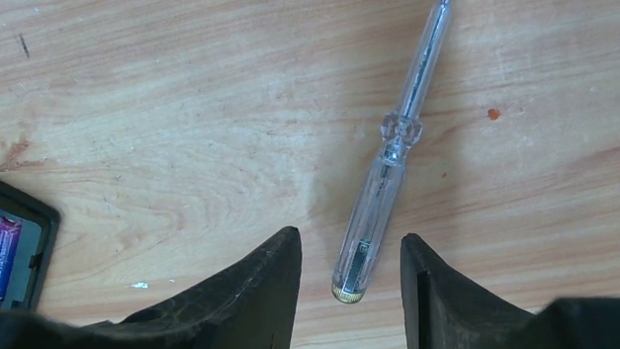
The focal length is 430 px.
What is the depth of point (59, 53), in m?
0.149
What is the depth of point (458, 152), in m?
0.147
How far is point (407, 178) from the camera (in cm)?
15.2
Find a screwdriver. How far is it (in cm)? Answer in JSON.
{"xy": [399, 125], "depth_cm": 13.8}
